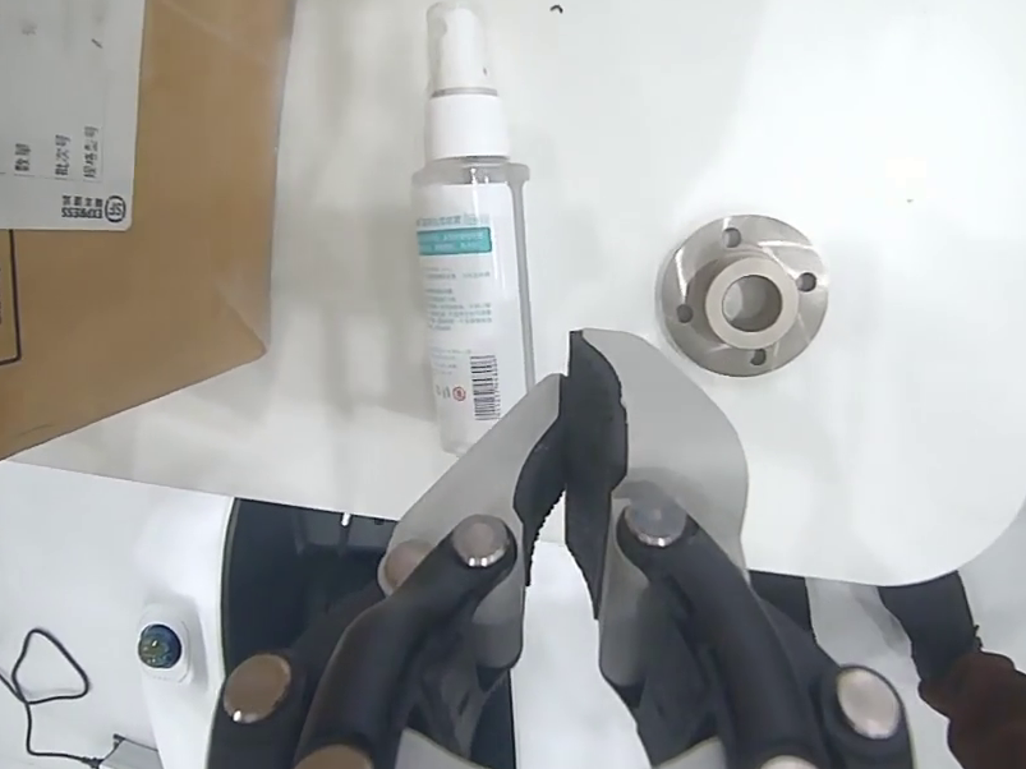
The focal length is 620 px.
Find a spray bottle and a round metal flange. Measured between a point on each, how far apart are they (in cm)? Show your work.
Spray bottle: pixel (467, 263), depth ≈ 19.0 cm
Round metal flange: pixel (744, 298), depth ≈ 20.3 cm
Offset in the image plane ≈ 9.0 cm
Depth offset = 20.3 - 19.0 = 1.3 cm
Straight-line distance = √(offset in the image plane² + depth offset²) = √(9.0² + 1.3²) = 9.1 cm
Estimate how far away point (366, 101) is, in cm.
21.6
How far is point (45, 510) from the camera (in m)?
1.028
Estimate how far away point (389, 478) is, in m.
0.256
